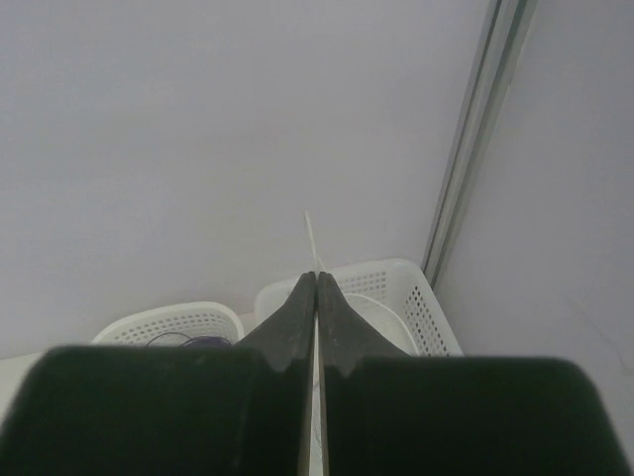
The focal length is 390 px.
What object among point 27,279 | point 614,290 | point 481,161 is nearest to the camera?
point 614,290

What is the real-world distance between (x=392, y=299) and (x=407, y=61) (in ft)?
1.303

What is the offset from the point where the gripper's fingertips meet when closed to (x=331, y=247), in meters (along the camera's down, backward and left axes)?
(-0.011, -0.447, -0.022)

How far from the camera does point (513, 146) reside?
0.413 meters

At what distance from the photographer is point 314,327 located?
0.312 feet

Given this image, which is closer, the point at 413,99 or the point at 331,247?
the point at 413,99

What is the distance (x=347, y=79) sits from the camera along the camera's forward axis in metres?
0.398

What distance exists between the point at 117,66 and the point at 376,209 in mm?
354

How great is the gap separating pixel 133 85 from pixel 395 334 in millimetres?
522

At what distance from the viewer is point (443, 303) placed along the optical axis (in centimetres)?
68.0

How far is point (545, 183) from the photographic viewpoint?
0.375m

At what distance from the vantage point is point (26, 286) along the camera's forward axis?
53.4 cm

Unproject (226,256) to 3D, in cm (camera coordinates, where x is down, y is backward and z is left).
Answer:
(1.9, -56.7, 13.5)

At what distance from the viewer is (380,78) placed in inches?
15.91

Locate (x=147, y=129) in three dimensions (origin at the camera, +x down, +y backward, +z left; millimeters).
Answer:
(-117, -397, 177)

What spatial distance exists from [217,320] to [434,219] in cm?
37.9

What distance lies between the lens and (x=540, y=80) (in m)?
0.358

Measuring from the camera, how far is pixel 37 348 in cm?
65.2

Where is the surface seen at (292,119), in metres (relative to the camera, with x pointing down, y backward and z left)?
(-0.135, -0.421, 0.028)

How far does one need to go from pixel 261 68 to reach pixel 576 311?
0.381 metres

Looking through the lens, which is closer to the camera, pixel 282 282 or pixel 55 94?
pixel 55 94

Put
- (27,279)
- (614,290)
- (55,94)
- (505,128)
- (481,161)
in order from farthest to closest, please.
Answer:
(27,279) → (481,161) → (505,128) → (55,94) → (614,290)

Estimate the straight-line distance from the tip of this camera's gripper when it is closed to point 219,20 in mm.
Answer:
296

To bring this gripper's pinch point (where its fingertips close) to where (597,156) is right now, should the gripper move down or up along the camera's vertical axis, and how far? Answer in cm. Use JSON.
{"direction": "up", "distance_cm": 8.8}

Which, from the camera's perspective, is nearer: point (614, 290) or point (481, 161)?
point (614, 290)

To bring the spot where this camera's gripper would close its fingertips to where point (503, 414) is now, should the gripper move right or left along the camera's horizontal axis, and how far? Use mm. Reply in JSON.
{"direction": "right", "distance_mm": 16}

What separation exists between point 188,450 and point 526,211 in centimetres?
44.9
